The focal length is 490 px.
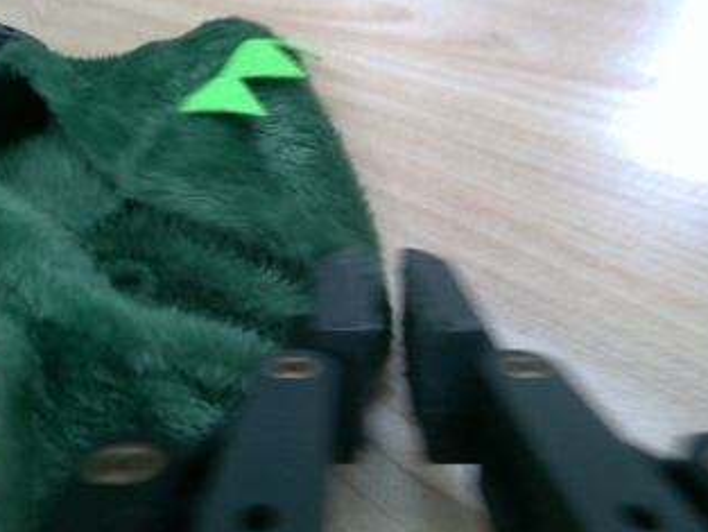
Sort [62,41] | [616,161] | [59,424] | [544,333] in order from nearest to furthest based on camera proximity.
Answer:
1. [59,424]
2. [544,333]
3. [616,161]
4. [62,41]

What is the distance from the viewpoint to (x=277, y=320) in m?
0.096

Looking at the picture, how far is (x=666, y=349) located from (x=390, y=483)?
6.9 centimetres

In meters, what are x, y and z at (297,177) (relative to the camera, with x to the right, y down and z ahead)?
(-0.013, -0.020, 0.112)

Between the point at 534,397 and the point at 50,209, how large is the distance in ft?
0.384

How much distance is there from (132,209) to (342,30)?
111mm

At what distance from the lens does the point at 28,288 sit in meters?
0.094

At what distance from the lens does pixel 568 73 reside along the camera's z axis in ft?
0.522

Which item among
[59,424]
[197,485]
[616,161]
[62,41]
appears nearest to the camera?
[197,485]

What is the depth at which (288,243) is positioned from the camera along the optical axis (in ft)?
0.337

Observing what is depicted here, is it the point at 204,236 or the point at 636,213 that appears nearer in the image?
the point at 204,236

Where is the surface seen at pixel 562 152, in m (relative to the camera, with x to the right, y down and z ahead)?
(0.060, -0.033, 0.144)

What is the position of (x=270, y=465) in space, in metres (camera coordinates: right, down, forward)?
(-0.009, 0.021, 0.053)

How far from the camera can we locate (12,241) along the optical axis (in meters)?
0.098

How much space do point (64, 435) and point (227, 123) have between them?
77 millimetres

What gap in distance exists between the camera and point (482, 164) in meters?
0.145

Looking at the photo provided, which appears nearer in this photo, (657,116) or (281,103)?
(281,103)

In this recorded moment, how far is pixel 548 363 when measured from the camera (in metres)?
0.069

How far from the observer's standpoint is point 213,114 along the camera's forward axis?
0.122m

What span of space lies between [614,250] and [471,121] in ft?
0.188

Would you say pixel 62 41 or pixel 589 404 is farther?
pixel 62 41

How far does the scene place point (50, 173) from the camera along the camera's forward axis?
129 mm
